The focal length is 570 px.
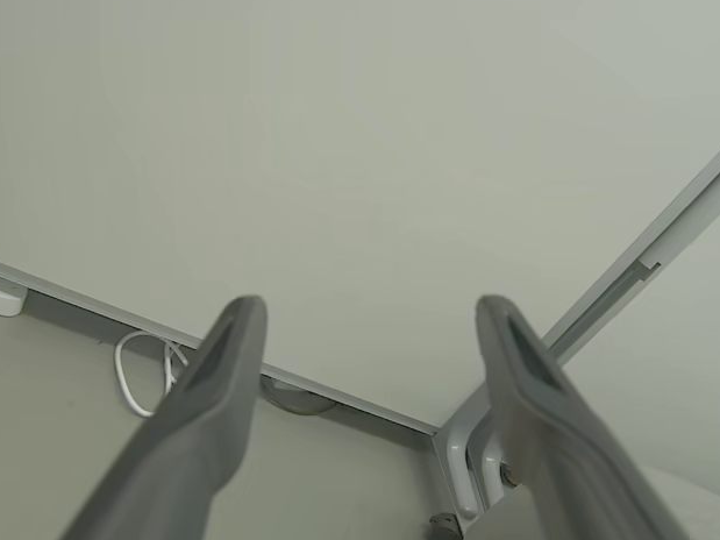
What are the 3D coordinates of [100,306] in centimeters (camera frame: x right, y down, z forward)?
(-33.4, 4.8, 75.3)

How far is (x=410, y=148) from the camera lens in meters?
0.671

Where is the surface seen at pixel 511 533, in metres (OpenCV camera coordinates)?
(0.173, 0.301, 0.634)

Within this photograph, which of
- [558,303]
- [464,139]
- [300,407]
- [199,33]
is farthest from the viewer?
[300,407]

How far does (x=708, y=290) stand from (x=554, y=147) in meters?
0.365

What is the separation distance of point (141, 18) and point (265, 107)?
0.148 meters

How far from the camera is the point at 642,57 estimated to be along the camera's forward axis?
24.86 inches

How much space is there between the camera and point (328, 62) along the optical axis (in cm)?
61.4

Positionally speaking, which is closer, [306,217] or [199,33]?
[199,33]

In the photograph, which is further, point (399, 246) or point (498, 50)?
point (399, 246)

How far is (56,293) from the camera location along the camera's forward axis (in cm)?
73.9

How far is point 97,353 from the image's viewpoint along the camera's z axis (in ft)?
2.588

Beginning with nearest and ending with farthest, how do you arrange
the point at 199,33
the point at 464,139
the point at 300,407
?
the point at 199,33 → the point at 464,139 → the point at 300,407

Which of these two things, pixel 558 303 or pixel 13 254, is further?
pixel 558 303

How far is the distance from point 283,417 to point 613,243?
1.799 ft

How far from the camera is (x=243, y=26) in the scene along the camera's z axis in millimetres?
588

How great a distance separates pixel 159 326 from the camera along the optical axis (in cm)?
78.1

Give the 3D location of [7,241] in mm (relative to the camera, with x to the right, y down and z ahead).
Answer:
(-421, -34, 698)

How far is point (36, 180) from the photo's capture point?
66.0cm

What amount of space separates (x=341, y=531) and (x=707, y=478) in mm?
767

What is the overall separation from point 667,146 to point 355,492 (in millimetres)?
643

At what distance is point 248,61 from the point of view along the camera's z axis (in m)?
0.607

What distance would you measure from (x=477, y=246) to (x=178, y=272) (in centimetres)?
39.0
